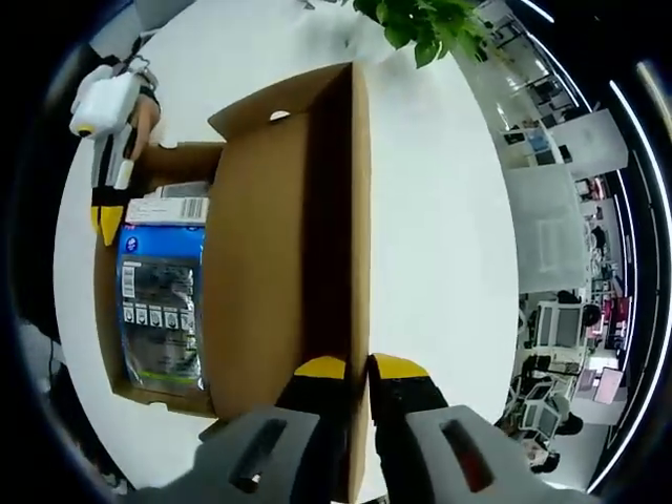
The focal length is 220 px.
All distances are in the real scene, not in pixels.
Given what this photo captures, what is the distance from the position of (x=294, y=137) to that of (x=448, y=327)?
1.399 ft

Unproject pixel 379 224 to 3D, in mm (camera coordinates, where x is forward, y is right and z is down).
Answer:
(360, 49, -51)

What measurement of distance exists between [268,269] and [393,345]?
0.28 m

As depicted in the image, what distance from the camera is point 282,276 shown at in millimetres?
152

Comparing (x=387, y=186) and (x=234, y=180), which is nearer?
(x=234, y=180)

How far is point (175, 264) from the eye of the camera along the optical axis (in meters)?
0.18

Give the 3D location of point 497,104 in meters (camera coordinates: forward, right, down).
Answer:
(2.613, 2.667, -2.729)

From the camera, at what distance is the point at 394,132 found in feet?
1.31

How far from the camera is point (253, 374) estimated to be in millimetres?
149

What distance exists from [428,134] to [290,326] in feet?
1.66

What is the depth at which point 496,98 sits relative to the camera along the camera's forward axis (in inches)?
104.24

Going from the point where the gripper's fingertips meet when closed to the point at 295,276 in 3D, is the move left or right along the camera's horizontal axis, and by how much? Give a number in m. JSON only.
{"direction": "left", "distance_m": 0.049}

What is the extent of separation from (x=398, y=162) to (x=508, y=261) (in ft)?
1.49

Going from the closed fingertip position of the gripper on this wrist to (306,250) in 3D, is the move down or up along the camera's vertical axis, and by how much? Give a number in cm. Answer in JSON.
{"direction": "up", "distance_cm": 5.9}

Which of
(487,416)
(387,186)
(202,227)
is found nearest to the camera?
(202,227)

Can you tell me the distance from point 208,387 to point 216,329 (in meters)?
0.08

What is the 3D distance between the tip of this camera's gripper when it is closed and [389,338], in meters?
0.24

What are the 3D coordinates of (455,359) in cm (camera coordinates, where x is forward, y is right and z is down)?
(40.8, 23.2, 23.0)

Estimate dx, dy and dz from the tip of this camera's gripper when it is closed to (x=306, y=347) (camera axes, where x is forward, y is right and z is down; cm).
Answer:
(1.3, -4.1, 0.8)

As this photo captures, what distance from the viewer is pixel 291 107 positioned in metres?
0.16

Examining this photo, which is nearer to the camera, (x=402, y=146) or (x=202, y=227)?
(x=202, y=227)

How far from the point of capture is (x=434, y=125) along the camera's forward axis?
462 mm

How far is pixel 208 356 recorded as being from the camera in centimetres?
16.3

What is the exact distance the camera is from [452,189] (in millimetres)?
450

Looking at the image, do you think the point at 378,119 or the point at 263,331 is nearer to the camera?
the point at 263,331

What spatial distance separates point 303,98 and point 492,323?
2.033 ft

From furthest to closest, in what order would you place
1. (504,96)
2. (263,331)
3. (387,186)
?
(504,96), (387,186), (263,331)
